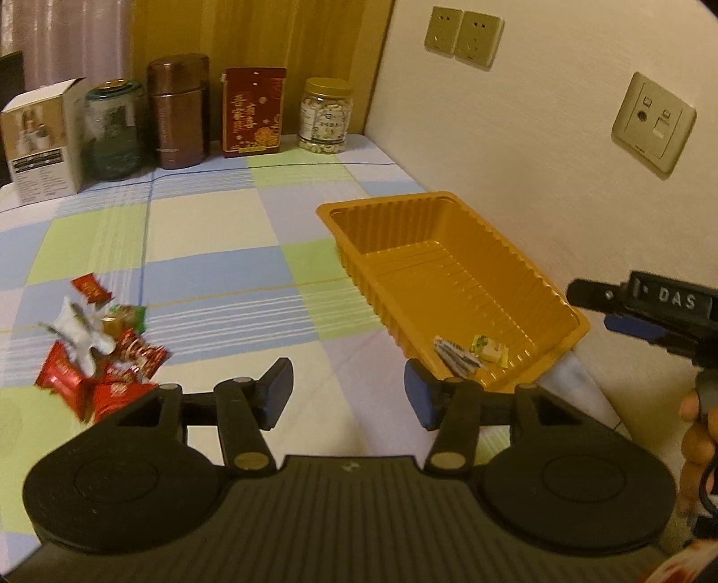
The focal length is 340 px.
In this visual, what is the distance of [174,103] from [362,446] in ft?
1.793

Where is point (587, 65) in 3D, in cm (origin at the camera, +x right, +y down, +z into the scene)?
(27.9, -25.5, 25.5)

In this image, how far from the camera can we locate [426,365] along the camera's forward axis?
0.813 feet

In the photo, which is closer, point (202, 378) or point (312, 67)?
point (202, 378)

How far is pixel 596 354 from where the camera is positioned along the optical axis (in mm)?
329

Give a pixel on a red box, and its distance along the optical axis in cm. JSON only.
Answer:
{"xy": [253, 118], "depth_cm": 52.1}

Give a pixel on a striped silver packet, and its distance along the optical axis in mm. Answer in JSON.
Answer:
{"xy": [456, 354], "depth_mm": 250}

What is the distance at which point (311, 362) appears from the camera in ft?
0.985

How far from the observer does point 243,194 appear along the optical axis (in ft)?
1.573

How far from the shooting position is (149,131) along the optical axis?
1.539ft

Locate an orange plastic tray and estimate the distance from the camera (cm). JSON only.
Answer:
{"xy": [511, 251], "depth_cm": 37.9}

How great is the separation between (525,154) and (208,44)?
561 millimetres

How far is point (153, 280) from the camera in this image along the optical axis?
0.335 meters

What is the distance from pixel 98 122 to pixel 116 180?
0.374ft

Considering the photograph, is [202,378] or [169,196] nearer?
[202,378]

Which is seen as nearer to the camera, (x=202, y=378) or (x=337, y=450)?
(x=337, y=450)

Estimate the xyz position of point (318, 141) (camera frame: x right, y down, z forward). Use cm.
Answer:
(-5.9, -27.0, 60.1)

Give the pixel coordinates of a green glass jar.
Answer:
[112, 129]

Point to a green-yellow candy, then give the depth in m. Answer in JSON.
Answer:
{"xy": [488, 349], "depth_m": 0.327}

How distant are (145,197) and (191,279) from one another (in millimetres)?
215

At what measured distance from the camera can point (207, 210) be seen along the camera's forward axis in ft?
1.444

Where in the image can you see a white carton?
(43, 139)

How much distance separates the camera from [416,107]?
562mm
